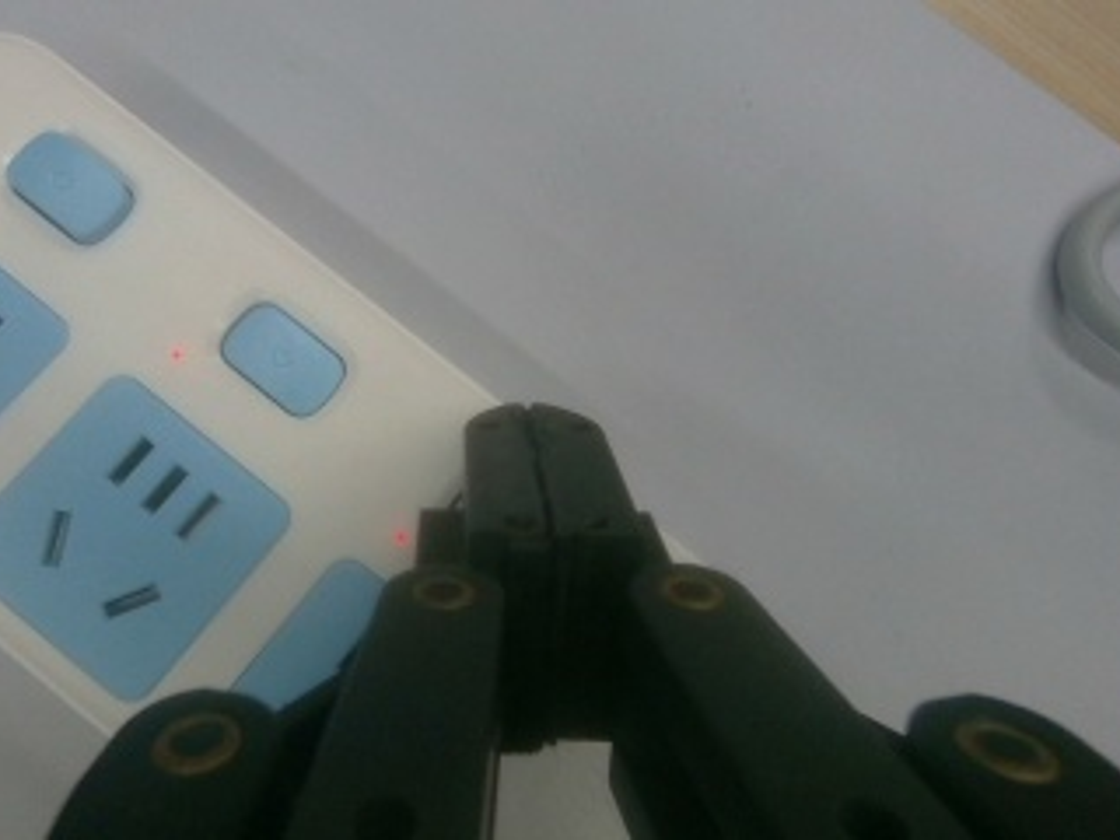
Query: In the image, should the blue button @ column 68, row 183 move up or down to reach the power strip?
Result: Down.
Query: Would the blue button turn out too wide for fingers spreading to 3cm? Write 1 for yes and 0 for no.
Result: 0
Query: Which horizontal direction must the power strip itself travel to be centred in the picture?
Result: Right.
